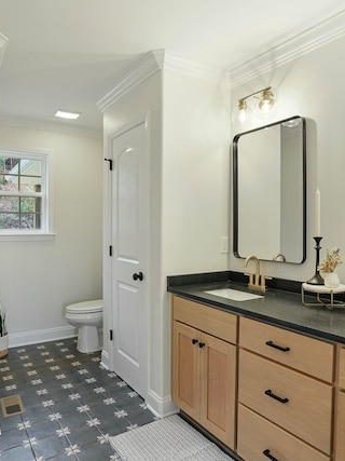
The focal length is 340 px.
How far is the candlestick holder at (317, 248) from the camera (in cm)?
189.6
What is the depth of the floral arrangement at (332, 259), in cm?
182.0
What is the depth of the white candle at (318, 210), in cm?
189.6
